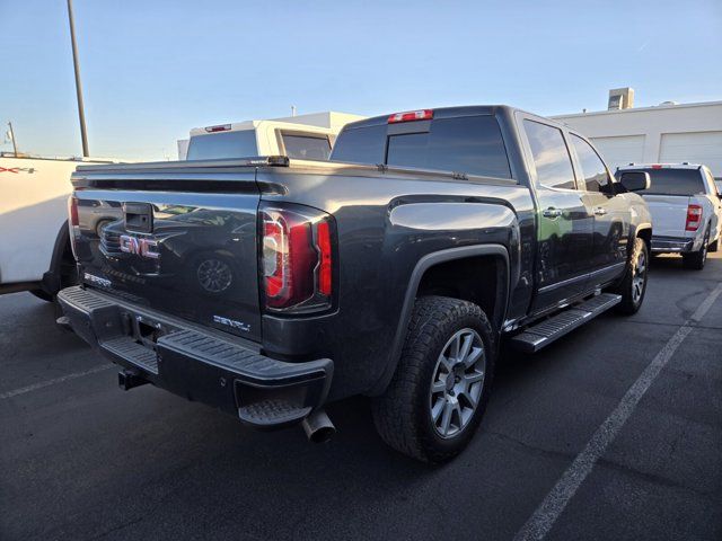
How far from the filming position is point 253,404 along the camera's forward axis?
6.33ft

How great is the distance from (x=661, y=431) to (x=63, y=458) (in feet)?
11.6

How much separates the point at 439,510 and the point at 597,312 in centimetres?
275

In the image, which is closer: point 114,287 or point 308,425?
point 308,425

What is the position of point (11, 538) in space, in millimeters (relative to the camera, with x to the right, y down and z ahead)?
(-1539, 1181, 2191)

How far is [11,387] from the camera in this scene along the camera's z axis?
150 inches

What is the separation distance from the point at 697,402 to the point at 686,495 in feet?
4.16

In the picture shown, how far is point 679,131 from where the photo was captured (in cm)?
2367

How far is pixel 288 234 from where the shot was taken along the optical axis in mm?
1867

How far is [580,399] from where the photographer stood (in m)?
3.52

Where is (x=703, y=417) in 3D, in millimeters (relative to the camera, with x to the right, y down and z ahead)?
(2226, 957, 3232)

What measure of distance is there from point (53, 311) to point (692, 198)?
947 cm

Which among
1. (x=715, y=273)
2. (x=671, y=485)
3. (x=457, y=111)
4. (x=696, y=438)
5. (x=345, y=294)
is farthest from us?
(x=715, y=273)

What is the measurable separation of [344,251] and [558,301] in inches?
101

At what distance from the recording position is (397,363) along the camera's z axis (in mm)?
2393

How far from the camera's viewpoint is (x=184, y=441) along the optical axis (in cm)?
299

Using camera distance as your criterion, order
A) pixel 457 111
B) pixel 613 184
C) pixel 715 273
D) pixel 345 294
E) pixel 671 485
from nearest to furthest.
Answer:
pixel 345 294
pixel 671 485
pixel 457 111
pixel 613 184
pixel 715 273

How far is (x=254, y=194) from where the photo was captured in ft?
6.52

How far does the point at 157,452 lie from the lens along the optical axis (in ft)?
9.43

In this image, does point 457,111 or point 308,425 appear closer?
point 308,425

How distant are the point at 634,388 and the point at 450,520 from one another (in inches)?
85.6

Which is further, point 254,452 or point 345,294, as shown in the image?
point 254,452

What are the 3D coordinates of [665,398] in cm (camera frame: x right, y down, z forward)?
(215, 91, 352)
